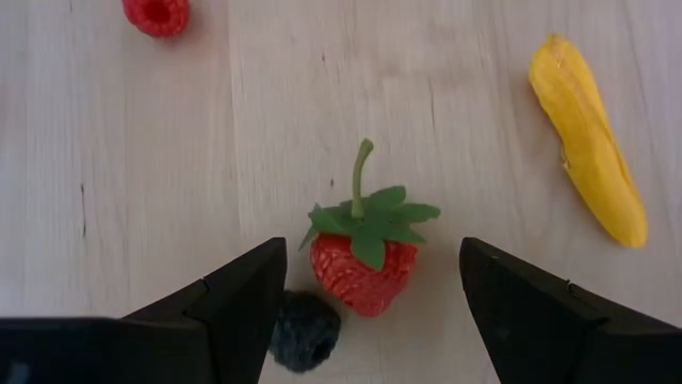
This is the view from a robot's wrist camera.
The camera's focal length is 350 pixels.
Input: how far left or right do the fingers have to go to be in line with the strawberry located at <362, 261>
Output: Left 0.5 cm.
Input: Tell me the distance from the camera to the strawberry located at <362, 261>.
Output: ~9.3 cm.
